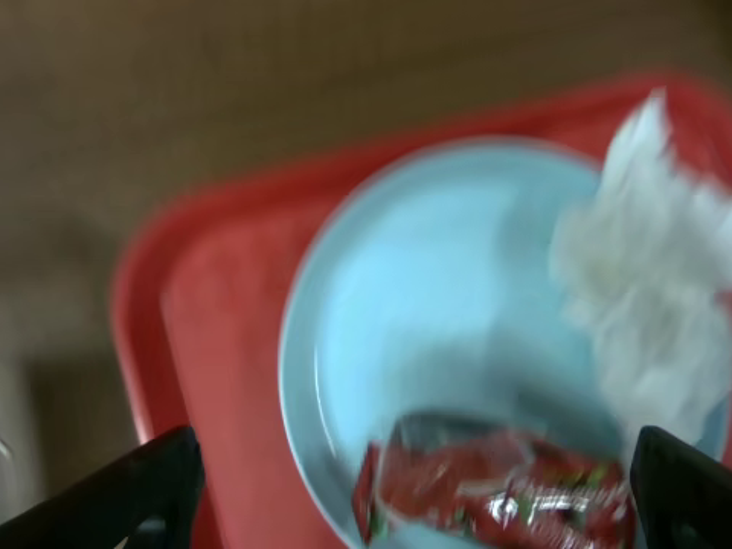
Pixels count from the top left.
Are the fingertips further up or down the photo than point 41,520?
The fingertips are further up in the photo.
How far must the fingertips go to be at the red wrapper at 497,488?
The gap between the jaw tips and the red wrapper at 497,488 is about 7 centimetres.
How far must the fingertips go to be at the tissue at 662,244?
The gap between the jaw tips and the tissue at 662,244 is about 13 centimetres.
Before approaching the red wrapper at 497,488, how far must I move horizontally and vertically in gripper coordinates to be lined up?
The in-plane displacement from the gripper axis to the red wrapper at 497,488 amounts to 2 centimetres right and 6 centimetres down.
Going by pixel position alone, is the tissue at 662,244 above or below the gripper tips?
In the camera image, the tissue at 662,244 is above the gripper tips.
